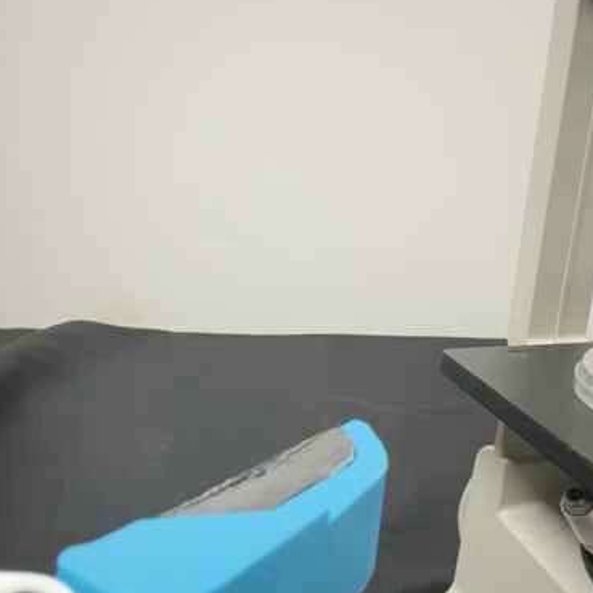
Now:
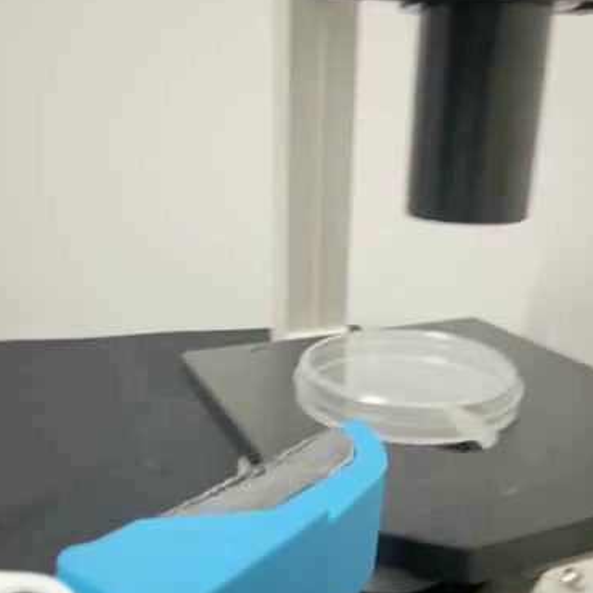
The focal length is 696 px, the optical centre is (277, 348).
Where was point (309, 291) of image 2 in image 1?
[551, 300]
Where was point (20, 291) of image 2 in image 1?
[204, 289]
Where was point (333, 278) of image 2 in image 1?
[576, 289]
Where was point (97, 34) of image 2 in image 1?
[297, 51]
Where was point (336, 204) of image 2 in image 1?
[587, 218]
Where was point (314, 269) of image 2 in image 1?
[558, 279]
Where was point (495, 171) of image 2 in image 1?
out of view
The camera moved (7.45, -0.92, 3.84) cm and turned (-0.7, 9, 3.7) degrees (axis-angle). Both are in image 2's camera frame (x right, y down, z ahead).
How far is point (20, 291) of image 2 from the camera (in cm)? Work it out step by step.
In image 1: (204, 289)
Lens distortion: small
Without the rotation = (204, 289) rotated by (0.7, -9, -3.7) degrees = (86, 287)
Parallax in x = 86 - 20 = 66 px
Pixels from centre = 86 - 277 = -191 px
Depth = (focal length · move right - pixels from centre · move ahead) / parallax = (696 · 7.45 - (-191) · 3.84) / 66 = (5185.2 - (-733.44)) / 66 = 5918.64 / 66 = 89.7 cm
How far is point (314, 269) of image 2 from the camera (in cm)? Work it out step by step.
In image 1: (558, 279)
Lens distortion: small
Without the rotation = (558, 279) rotated by (0.7, -9, -3.7) degrees = (433, 260)
Parallax in x = 433 - 314 = 119 px
Pixels from centre = 433 - 277 = 156 px
Depth = (focal length · move right - pixels from centre · move ahead) / parallax = (696 · 7.45 - 156 · 3.84) / 119 = (5185.2 - 599.04) / 119 = 4586.16 / 119 = 38.5 cm
